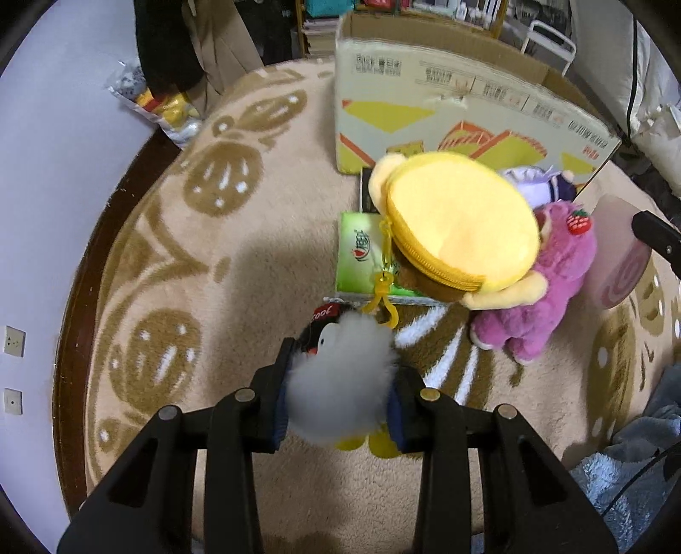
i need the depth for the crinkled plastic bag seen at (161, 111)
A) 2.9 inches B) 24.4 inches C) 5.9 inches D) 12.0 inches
B
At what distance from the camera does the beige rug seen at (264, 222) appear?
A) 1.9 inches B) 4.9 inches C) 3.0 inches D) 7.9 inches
D
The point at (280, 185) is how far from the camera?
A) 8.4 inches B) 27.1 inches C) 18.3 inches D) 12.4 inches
A
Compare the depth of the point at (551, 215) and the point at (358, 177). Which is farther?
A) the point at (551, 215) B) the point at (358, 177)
B
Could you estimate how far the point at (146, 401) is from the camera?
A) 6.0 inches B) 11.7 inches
A
